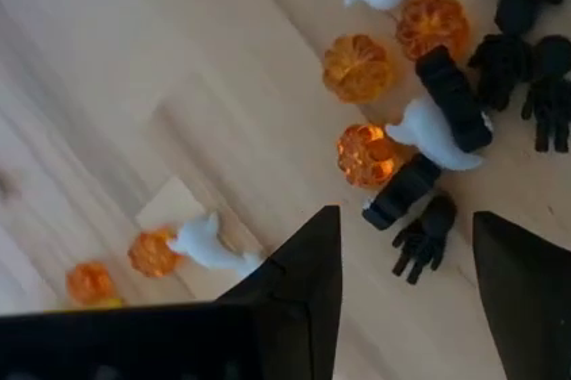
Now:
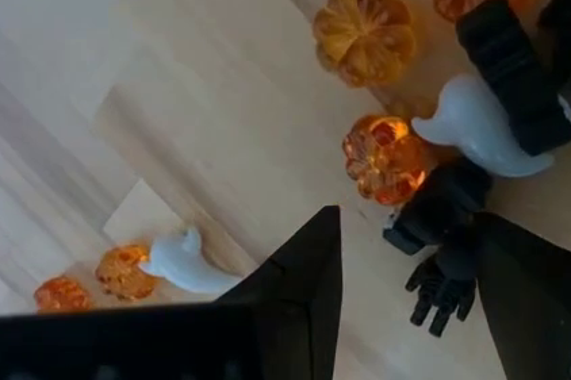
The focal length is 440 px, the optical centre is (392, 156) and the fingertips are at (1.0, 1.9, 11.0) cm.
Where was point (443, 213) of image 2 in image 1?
[408, 195]
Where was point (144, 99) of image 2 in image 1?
[187, 111]
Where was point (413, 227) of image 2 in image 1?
[386, 207]
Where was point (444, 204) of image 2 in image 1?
[408, 189]
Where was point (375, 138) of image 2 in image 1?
[359, 140]
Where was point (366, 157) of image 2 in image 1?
[352, 154]
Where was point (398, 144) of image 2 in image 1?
[375, 143]
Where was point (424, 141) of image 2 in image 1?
[393, 141]
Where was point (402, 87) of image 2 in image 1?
[379, 103]
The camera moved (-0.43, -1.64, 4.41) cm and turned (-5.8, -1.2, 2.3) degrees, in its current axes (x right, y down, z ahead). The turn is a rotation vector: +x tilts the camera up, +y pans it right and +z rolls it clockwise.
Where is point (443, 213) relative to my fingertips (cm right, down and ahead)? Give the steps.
In image 1: (408, 195)
Lens distortion: small
Without the rotation = (408, 195) rotated by (5.8, 1.2, -2.3) degrees = (418, 150)
Parallax in y = 150 - 213 = -63 px
Pixels from centre = 150 - 156 = -6 px
Depth = (focal length * move down - pixels from centre * move ahead) / parallax = (440 * (-1.64) - (-6) * 4.41) / (-63) = (-721.6 - (-26.46)) / (-63) = -695.14 / (-63) = 11.0 cm
Right of the camera = (x - centre x) * depth / focal length = (443 - 392) * 11.0 / 440 = 1.3 cm
Down from the camera = (y - centre y) * depth / focal length = (213 - 156) * 11.0 / 440 = 1.4 cm
From the fingertips = (right, down, depth) - fingertips = (1.3, 1.4, 11.0) - (1.0, 1.9, 11.0) = (0.3, -0.5, 0.0) cm
Between the fingers? yes
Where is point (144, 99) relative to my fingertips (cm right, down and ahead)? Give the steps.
In image 1: (187, 111)
Lens distortion: small
Without the rotation = (187, 111) rotated by (5.8, 1.2, -2.3) degrees = (193, 74)
Parallax in x = 193 - 144 = 49 px
Pixels from centre = 193 - 392 = -199 px
Depth = (focal length * move right - pixels from centre * move ahead) / parallax = (440 * (-0.43) - (-199) * 4.41) / 49 = (-189.2 - (-877.59)) / 49 = 688.39 / 49 = 14.0 cm
Right of the camera = (x - centre x) * depth / focal length = (144 - 392) * 14.0 / 440 = -7.9 cm
Down from the camera = (y - centre y) * depth / focal length = (99 - 156) * 14.0 / 440 = -1.8 cm
From the fingertips = (right, down, depth) - fingertips = (-7.9, -1.8, 14.0) - (1.0, 1.9, 11.0) = (-8.9, -3.7, 3.0) cm
Between the fingers? no
